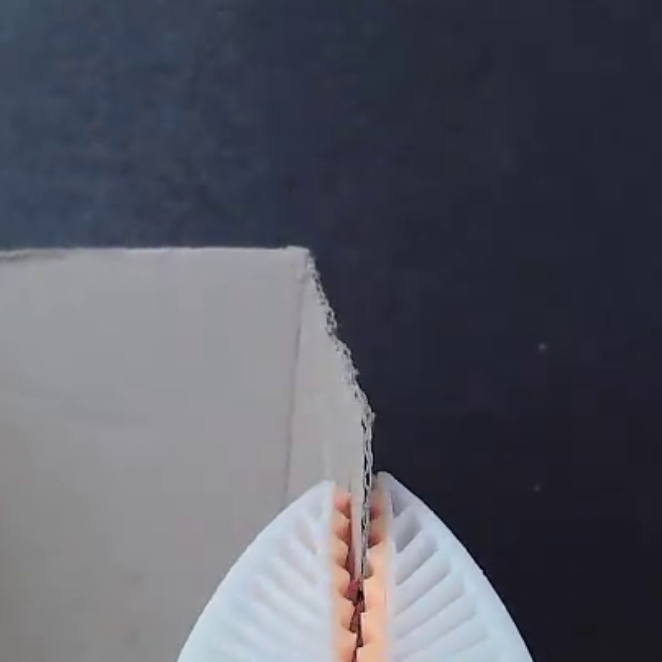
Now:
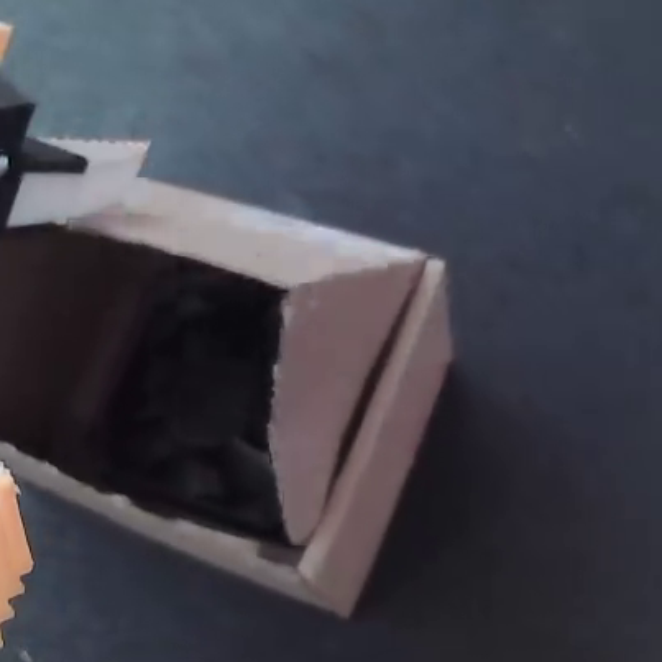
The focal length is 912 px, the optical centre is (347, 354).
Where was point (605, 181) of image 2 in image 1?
[609, 425]
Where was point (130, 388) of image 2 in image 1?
out of view
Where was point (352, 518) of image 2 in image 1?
out of view
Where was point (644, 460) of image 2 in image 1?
out of view
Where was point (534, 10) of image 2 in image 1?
[448, 112]
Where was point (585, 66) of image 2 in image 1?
[545, 199]
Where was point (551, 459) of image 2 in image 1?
out of view
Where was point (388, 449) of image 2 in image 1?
out of view
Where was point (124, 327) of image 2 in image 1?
out of view
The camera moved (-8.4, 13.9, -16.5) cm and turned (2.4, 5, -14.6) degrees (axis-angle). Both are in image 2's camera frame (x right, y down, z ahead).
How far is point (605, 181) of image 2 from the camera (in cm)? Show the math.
Match in image 1: (609, 425)
Lens distortion: too large to triangulate
Estimated depth ≈ 44.1 cm
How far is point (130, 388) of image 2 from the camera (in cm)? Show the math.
Match in image 1: out of view, so can't triangulate
Estimated depth ≈ 40.3 cm
